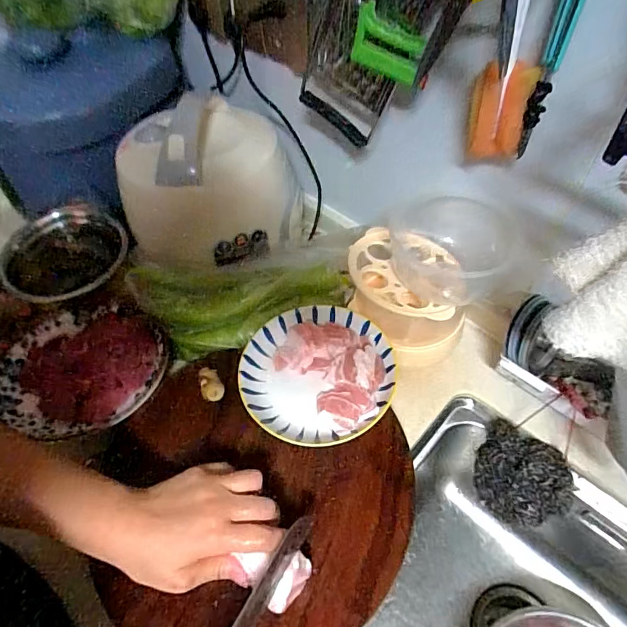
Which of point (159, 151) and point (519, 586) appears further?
point (519, 586)

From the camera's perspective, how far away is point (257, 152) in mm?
569

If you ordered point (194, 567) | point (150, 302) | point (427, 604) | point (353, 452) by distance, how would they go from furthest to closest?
point (427, 604), point (150, 302), point (353, 452), point (194, 567)

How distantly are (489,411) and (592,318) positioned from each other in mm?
320

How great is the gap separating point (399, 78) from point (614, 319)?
12.37 inches

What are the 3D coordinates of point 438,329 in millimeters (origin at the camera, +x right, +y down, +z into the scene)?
(154, 19, 551)

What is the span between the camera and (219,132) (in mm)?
570

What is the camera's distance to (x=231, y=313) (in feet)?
1.795

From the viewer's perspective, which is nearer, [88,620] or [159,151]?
[88,620]

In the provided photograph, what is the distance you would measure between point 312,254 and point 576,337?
0.372 meters

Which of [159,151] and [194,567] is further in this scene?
[159,151]

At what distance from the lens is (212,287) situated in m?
0.553

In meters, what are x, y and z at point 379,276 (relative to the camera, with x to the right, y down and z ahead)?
(0.077, -0.044, 0.522)

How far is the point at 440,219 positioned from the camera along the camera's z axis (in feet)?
1.808

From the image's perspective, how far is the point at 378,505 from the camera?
17.64 inches

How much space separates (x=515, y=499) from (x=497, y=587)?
0.703ft

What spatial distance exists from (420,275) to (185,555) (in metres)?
0.359

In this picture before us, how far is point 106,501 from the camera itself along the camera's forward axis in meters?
0.382

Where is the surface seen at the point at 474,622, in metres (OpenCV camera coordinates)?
(0.211, 0.402, 0.598)

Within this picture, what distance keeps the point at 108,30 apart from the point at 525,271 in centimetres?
68.7

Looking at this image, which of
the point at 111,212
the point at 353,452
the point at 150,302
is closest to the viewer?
the point at 353,452

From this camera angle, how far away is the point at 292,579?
15.13 inches

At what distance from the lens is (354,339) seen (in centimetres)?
54.2
